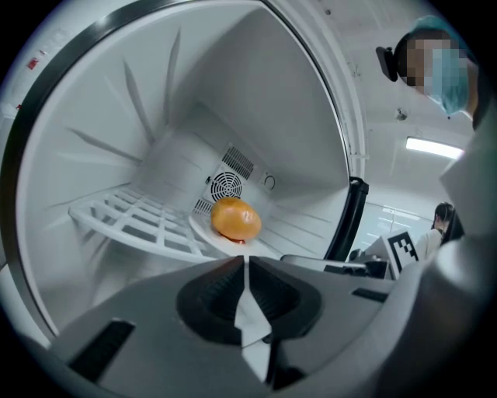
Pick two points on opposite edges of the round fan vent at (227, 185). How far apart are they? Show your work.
Actual size: about 8.0 cm
Endpoints: (210, 188), (241, 183)
Apparent size = sqrt((241 - 210)^2 + (188 - 183)^2) = 31 px
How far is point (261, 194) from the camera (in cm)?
35.6
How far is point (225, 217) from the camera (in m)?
0.164
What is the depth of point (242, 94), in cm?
15.9
